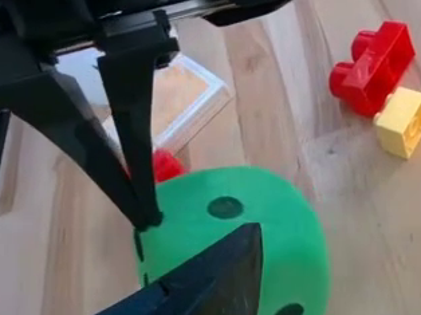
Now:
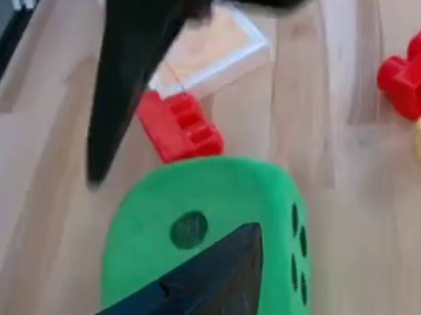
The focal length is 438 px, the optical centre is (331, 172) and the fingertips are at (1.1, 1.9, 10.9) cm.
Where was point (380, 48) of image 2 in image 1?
[328, 58]
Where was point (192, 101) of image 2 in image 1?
[168, 155]
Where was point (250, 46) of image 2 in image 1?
[209, 90]
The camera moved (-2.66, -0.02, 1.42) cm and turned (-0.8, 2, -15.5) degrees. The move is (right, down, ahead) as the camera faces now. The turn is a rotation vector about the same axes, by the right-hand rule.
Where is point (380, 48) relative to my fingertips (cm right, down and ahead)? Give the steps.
Same point in image 1: (328, 58)
Lens distortion: small
Corrected for the turn = (328, 58) rotated by (0.8, -2, 15.5) degrees = (344, 53)
Parallax in x = 344 - 380 = -36 px
Pixels from centre = 344 - 331 = 13 px
Depth = (focal length * move right - pixels from centre * move ahead) / parallax = (438 * (-2.66) - 13 * 1.42) / (-36) = (-1165.08 - 18.46) / (-36) = -1183.54 / (-36) = 32.9 cm
Right of the camera = (x - centre x) * depth / focal length = (380 - 331) * 32.9 / 438 = 3.7 cm
Down from the camera = (y - centre y) * depth / focal length = (48 - 172) * 32.9 / 438 = -9.3 cm
Offset = (right, down, depth) - fingertips = (3.7, -9.3, 32.9) - (1.1, 1.9, 10.9) = (2.6, -11.2, 22.0) cm
Is that point where the fingertips would close? no
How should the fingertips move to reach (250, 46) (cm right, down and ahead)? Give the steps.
Same point in image 1: (209, 90)
Lens distortion: small
Corrected for the turn = (209, 90) rotated by (0.8, -2, 15.5) degrees = (220, 51)
Parallax in x = 220 - 250 = -30 px
Pixels from centre = 220 - 331 = -111 px
Depth = (focal length * move right - pixels from centre * move ahead) / parallax = (438 * (-2.66) - (-111) * 1.42) / (-30) = (-1165.08 - (-157.62)) / (-30) = -1007.46 / (-30) = 33.6 cm
Right of the camera = (x - centre x) * depth / focal length = (250 - 331) * 33.6 / 438 = -6.2 cm
Down from the camera = (y - centre y) * depth / focal length = (46 - 172) * 33.6 / 438 = -9.7 cm
Offset = (right, down, depth) - fingertips = (-6.2, -9.7, 33.6) - (1.1, 1.9, 10.9) = (-7.3, -11.6, 22.7) cm
Is that point where the fingertips would close? no
